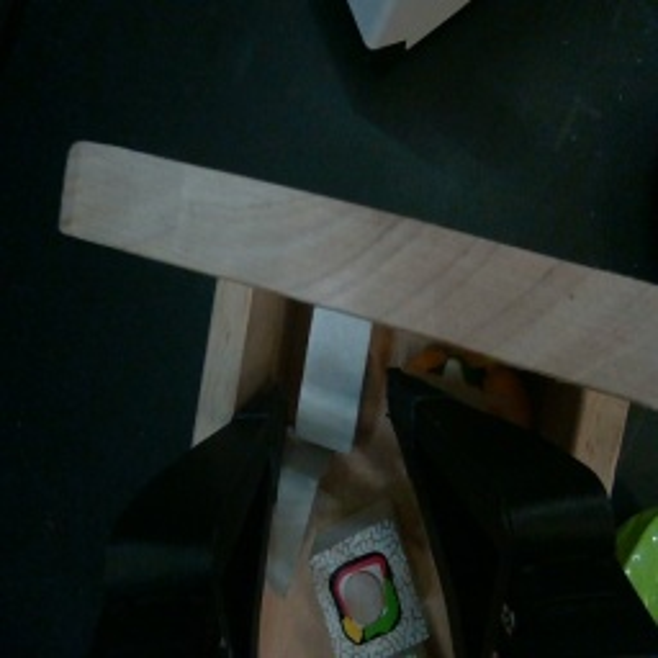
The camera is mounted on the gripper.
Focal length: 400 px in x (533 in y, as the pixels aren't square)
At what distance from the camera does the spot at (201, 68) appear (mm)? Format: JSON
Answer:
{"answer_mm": 181}
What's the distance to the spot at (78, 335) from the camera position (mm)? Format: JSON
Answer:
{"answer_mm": 199}
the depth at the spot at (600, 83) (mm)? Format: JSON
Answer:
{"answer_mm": 153}
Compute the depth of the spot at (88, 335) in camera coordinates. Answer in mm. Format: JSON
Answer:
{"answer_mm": 198}
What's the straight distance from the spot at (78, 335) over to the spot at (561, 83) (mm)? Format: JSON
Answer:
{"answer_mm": 232}
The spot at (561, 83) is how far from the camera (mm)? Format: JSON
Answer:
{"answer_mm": 155}
